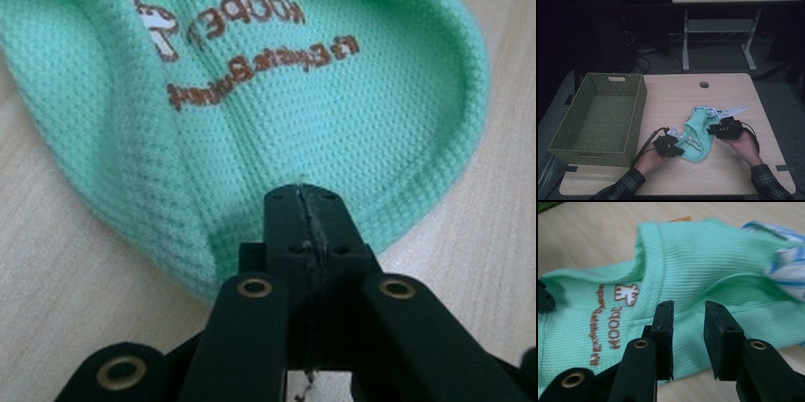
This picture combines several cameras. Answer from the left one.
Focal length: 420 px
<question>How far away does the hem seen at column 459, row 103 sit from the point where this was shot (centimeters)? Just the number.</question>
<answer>12.4</answer>
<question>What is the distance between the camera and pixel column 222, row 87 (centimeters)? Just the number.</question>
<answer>10.4</answer>
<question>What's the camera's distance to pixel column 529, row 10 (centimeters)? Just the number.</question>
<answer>16.3</answer>
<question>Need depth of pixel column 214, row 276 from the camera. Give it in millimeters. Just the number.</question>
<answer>87</answer>
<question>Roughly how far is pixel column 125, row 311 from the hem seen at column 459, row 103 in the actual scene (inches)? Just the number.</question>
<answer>4.3</answer>
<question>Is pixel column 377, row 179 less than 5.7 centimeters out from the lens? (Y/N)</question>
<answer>N</answer>
